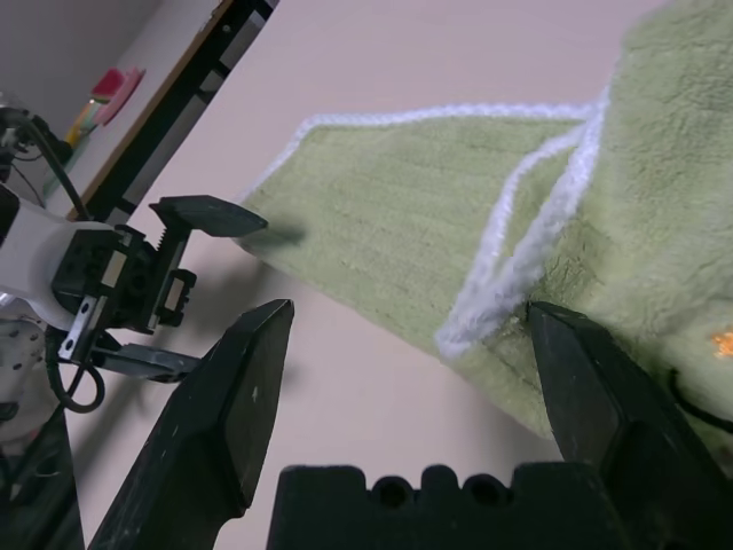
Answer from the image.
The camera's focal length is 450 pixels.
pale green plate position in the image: pale green plate not visible
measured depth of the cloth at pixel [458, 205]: 8.1 inches
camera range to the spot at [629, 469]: 3.1 inches
